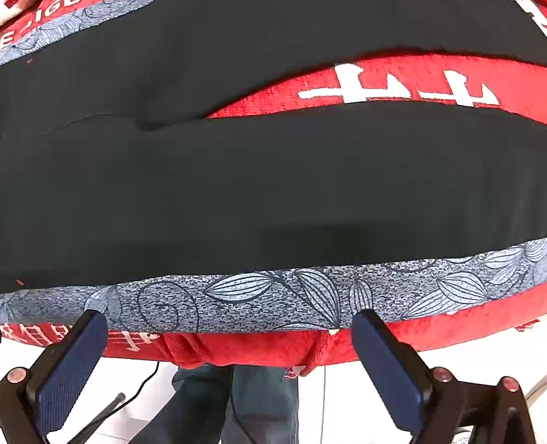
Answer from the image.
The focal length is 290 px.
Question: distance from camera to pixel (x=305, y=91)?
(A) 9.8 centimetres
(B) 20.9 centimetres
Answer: B

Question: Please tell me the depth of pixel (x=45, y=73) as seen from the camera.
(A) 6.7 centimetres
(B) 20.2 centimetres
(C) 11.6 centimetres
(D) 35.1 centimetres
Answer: B

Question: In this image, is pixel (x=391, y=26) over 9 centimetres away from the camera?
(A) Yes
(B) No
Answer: A

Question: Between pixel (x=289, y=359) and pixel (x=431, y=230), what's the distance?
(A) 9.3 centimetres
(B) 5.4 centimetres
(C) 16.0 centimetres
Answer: C

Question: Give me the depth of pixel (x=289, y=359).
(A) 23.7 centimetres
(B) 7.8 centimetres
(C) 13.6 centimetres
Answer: A

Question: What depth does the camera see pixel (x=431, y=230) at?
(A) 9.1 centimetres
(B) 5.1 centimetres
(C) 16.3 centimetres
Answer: C

